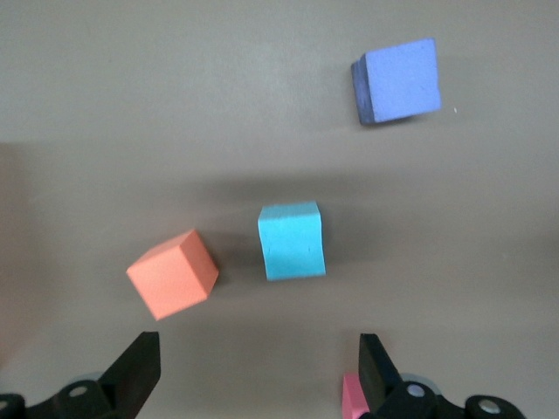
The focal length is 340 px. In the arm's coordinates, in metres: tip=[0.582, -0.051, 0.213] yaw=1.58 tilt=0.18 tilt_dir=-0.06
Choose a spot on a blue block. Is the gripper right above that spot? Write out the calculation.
Blue block: at (290, 229)
Where the gripper would land: (273, 233)
Error right in the image ~ 0.017 m
Error up in the image ~ 0.004 m
Image right, in the arm's axes = (cos(yaw), sin(yaw)) = (cos(1.58), sin(1.58)) = (-0.009, 1.000)
Image up, in the arm's axes = (-sin(yaw), cos(yaw)) = (-1.000, -0.009)
Move = error right * image right + error up * image up = 0.017 * (-0.009, 1.000) + 0.004 * (-1.000, -0.009) = (-0.004, 0.017) m
New position = tip + move = (0.582, -0.051) + (-0.004, 0.017) = (0.578, -0.034) m
Length of the move = sqrt((-0.004)**2 + 0.017**2) = 0.017 m
Lined up (within 0.02 m)? 0.017 < 0.02, so yes
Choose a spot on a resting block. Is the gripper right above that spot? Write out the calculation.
Resting block: at (395, 78)
Where the gripper would land: (273, 233)
Error right in the image ~ 0.108 m
Error up in the image ~ 0.136 m
Image right, in the arm's axes = (cos(yaw), sin(yaw)) = (cos(1.58), sin(1.58)) = (-0.009, 1.000)
Image up, in the arm's axes = (-sin(yaw), cos(yaw)) = (-1.000, -0.009)
Move = error right * image right + error up * image up = 0.108 * (-0.009, 1.000) + 0.136 * (-1.000, -0.009) = (-0.137, 0.107) m
New position = tip + move = (0.582, -0.051) + (-0.137, 0.107) = (0.445, 0.056) m
Length of the move = sqrt((-0.137)**2 + 0.107**2) = 0.174 m
Lined up (within 0.02 m)? 0.174 >= 0.02, so no
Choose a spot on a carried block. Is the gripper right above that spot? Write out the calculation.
Carried block: at (354, 403)
Where the gripper would land: (273, 233)
Error right in the image ~ 0.087 m
Error up in the image ~ -0.213 m
Image right, in the arm's axes = (cos(yaw), sin(yaw)) = (cos(1.58), sin(1.58)) = (-0.009, 1.000)
Image up, in the arm's axes = (-sin(yaw), cos(yaw)) = (-1.000, -0.009)
Move = error right * image right + error up * image up = 0.087 * (-0.009, 1.000) + (-0.213) * (-1.000, -0.009) = (0.212, 0.089) m
New position = tip + move = (0.582, -0.051) + (0.212, 0.089) = (0.794, 0.038) m
Length of the move = sqrt(0.212**2 + 0.089**2) = 0.230 m
Lined up (within 0.02 m)? 0.230 >= 0.02, so no
